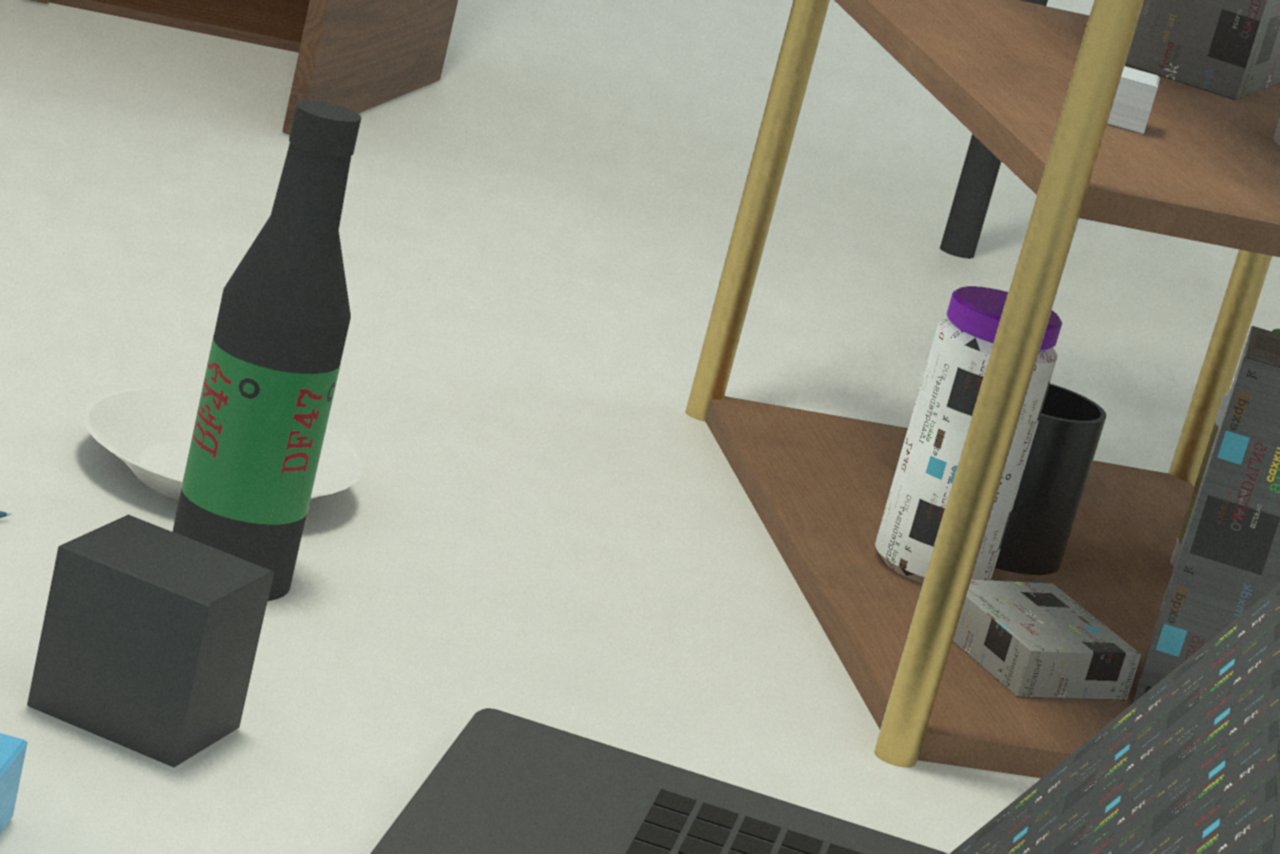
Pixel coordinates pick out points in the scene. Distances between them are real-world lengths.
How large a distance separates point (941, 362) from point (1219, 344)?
0.360 meters

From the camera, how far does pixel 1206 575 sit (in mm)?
1539

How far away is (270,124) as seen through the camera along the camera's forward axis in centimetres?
229.5

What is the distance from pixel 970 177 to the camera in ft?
7.895

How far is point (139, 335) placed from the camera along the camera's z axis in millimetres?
1775

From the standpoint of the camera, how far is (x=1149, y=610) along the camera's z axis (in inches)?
67.16

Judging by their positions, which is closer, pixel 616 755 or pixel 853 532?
pixel 616 755

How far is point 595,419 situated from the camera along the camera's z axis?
183.2 cm

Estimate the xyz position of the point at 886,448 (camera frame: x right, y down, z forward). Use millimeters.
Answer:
(147, 13, 1866)

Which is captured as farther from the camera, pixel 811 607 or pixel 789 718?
pixel 811 607

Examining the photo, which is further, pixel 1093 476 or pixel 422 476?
pixel 1093 476

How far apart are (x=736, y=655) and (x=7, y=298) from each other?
0.509 metres

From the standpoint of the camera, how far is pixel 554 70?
2706 millimetres

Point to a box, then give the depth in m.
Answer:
(1043, 643), 1.539 m

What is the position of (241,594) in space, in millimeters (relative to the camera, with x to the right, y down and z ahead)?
(-163, 69, 1278)

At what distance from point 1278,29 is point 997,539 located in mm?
329

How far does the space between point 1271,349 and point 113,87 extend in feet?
3.434

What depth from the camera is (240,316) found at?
1.413m
